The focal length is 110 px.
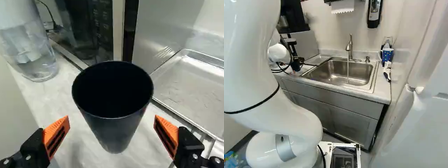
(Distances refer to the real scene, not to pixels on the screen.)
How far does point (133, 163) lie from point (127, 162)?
0.010 m

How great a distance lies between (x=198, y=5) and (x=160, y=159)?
0.440m

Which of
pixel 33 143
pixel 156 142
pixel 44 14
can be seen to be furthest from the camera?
pixel 44 14

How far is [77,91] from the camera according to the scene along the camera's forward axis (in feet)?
0.404

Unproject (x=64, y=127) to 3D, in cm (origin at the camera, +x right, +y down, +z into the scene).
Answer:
(-7.3, 6.6, 15.5)

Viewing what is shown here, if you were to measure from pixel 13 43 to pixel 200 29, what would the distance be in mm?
601

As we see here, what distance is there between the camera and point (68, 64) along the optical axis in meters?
0.423

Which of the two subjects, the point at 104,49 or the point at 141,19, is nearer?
the point at 141,19

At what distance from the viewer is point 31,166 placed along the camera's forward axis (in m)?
0.085

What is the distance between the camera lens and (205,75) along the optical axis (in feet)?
1.167

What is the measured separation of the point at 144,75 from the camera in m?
0.129

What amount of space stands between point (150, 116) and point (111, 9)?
0.228 meters

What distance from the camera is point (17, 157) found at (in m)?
0.096

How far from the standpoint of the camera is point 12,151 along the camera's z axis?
857 mm

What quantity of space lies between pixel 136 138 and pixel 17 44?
377 millimetres

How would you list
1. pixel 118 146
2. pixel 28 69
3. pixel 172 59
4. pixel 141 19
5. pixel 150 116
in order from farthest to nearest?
pixel 172 59 > pixel 28 69 > pixel 150 116 > pixel 141 19 > pixel 118 146

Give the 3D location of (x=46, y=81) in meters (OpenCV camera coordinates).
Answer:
(-0.225, -0.008, 0.362)

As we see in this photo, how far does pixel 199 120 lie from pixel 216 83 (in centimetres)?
16.8

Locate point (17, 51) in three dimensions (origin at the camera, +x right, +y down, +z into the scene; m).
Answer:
(-0.258, -0.087, 0.290)

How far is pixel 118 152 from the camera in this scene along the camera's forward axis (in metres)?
0.199

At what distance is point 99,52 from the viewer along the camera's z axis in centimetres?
24.5

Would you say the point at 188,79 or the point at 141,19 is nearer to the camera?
the point at 141,19

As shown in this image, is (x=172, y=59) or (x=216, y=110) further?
(x=172, y=59)
